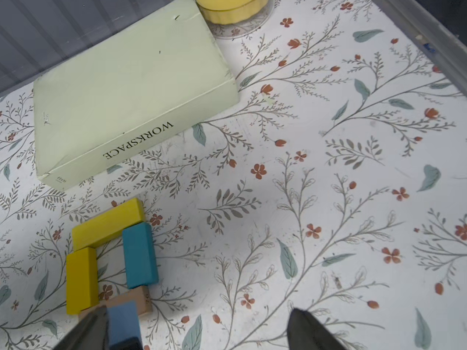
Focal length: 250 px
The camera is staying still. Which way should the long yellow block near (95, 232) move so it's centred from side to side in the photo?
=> right
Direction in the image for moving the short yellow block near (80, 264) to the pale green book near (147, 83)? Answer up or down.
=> up
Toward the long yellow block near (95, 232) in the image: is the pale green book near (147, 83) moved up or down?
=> down
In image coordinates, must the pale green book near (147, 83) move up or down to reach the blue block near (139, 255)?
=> down
